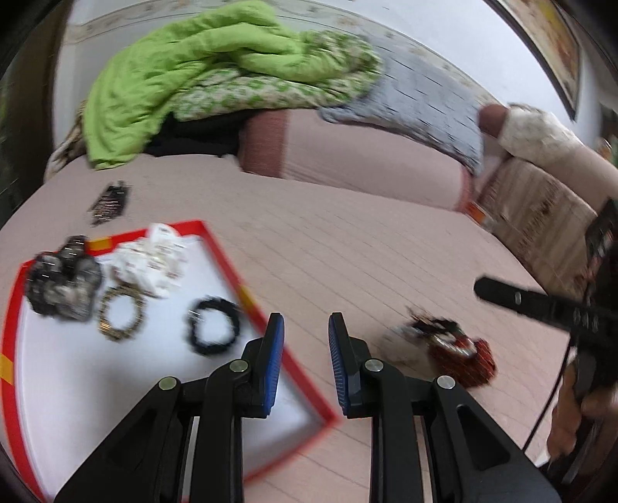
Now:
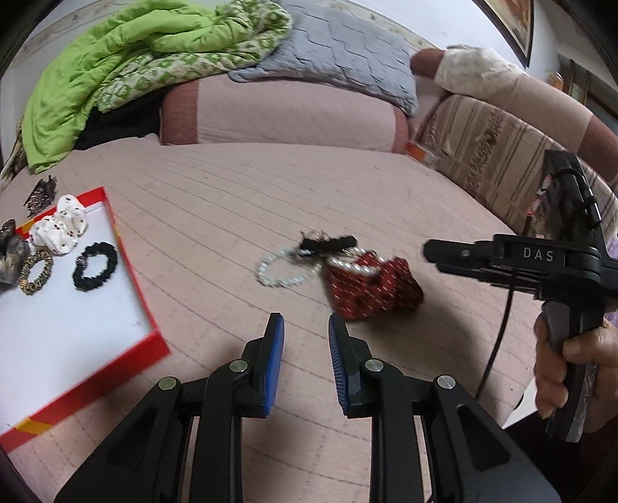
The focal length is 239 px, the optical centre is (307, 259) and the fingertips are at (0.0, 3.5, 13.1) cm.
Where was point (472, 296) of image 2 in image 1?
[523, 369]
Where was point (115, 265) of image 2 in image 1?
[239, 327]
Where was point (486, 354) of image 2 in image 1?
[532, 421]
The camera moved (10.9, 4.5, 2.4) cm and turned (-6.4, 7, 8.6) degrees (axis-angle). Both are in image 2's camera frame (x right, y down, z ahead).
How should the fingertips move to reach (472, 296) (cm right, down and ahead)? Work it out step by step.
Same point in image 1: (523, 369)
Lens distortion: too large to triangulate
Depth ≈ 25.3 cm
Right of the camera ≈ 21.4 cm
Down from the camera ≈ 4.8 cm
Offset = (right, down, depth) - fingertips = (21.4, 4.8, 25.3) - (0.0, 3.5, 13.1) = (21.4, 1.3, 12.2) cm
Between the fingers? no
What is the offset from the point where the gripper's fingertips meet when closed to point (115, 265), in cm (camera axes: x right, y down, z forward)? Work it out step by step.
Same point in image 1: (239, 327)
Lens distortion: too large to triangulate
Depth ≈ 16.5 cm
Right of the camera ≈ -17.5 cm
Down from the camera ≈ 0.6 cm
Offset = (right, down, depth) - fingertips = (-17.5, 0.6, 16.5) - (0.0, 3.5, 13.1) = (-17.5, -2.9, 3.4) cm
Between the fingers? no
